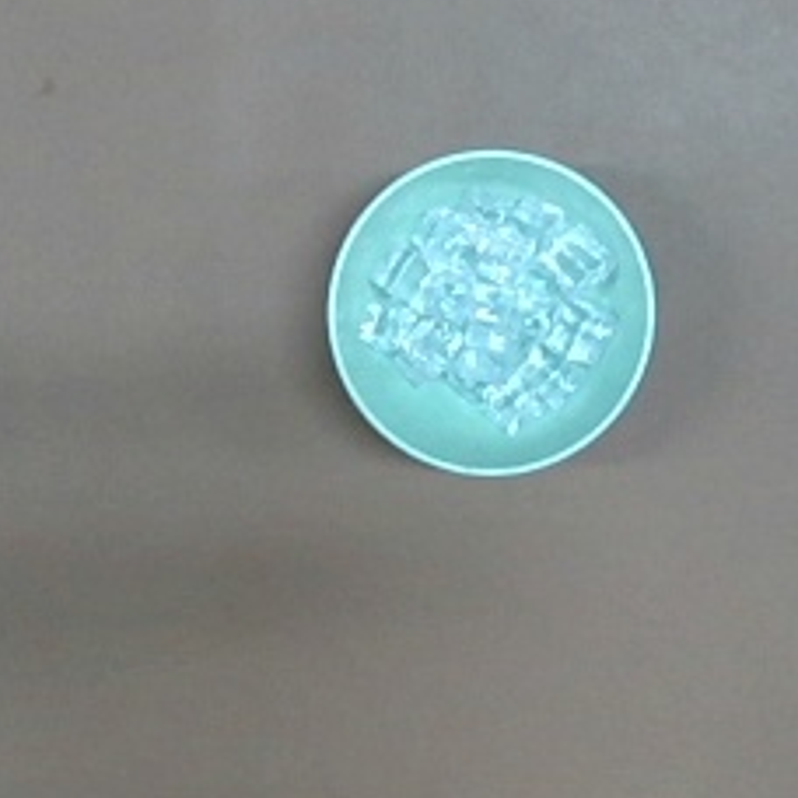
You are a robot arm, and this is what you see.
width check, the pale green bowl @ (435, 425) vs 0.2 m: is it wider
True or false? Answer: False.
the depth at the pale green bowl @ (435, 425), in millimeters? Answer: 584
